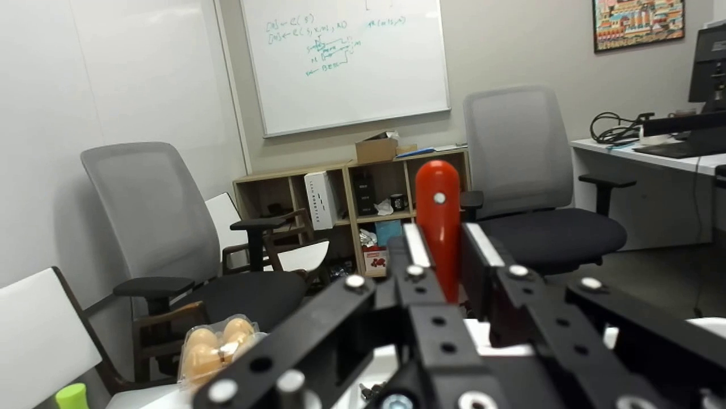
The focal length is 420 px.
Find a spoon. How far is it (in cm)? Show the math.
Location: (438, 182)
Edges: (422, 231), (460, 231)
Size in pixels = 460 - 422 = 38 px
True size ~ 1.5 cm
Depth = focal length * true size / size in pixels = 420 * 1.5 / 38 = 16.6 cm
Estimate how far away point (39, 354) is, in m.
1.093
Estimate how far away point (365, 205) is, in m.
2.899
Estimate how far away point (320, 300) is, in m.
0.112
